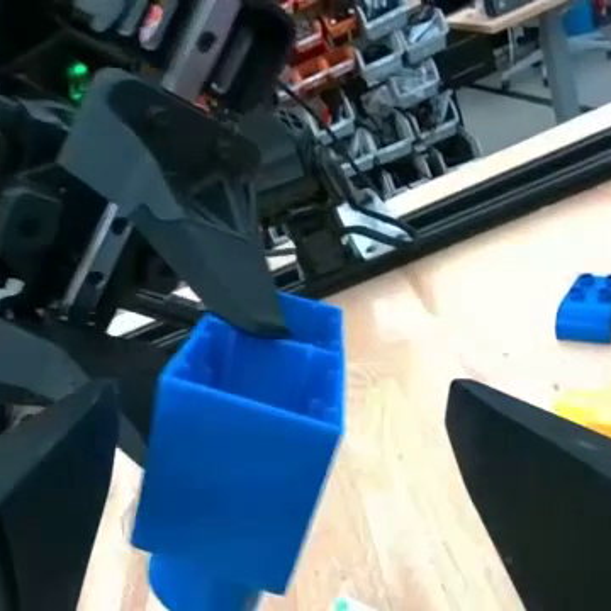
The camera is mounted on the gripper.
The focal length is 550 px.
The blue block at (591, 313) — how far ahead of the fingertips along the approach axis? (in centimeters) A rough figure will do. 22 centimeters
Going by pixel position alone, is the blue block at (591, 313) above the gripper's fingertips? yes
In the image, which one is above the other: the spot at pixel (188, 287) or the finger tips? the spot at pixel (188, 287)
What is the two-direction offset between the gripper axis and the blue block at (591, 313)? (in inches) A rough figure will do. right: 8 inches and down: 3 inches
